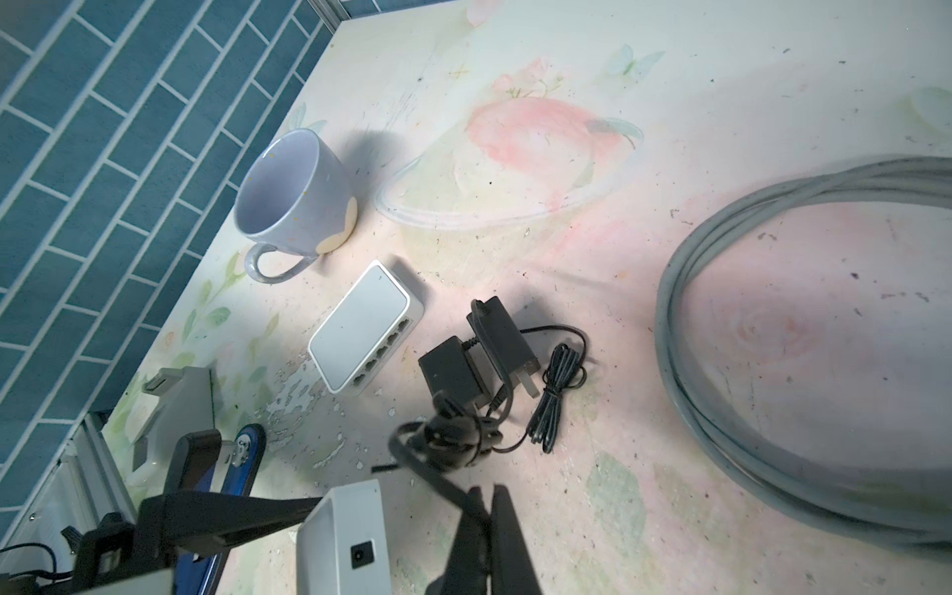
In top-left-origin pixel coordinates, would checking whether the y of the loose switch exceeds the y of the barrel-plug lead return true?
No.
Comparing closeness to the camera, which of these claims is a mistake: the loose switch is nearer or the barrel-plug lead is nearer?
The loose switch is nearer.
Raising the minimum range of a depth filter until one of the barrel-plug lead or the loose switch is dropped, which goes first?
The barrel-plug lead.
